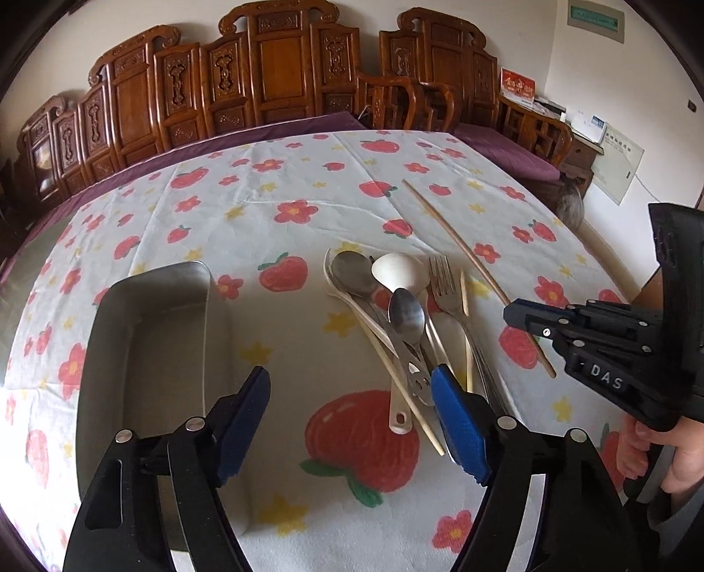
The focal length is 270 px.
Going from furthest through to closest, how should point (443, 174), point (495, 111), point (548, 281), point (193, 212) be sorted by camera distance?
point (495, 111), point (443, 174), point (193, 212), point (548, 281)

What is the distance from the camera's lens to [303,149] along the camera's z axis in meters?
0.465

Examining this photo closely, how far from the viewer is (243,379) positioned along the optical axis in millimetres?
191

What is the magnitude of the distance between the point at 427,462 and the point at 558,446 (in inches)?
4.62

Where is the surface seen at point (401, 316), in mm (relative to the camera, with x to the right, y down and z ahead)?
(39, 13, 211)

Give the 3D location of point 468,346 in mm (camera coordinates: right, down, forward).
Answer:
(100, 40, 213)

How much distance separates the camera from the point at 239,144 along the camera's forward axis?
30.74 inches

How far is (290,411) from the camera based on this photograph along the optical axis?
0.179m

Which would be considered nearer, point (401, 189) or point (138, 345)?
point (138, 345)

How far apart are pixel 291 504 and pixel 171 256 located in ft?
0.963

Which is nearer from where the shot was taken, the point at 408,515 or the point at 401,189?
the point at 408,515

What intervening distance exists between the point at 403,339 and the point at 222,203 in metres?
0.311

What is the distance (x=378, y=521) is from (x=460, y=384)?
4.74 inches

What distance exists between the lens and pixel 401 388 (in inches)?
7.39

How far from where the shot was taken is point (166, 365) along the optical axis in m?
0.189

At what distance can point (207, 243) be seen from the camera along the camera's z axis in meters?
0.287

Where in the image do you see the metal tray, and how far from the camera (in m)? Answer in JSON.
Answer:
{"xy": [150, 335], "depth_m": 0.205}

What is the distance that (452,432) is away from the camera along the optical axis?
0.085m
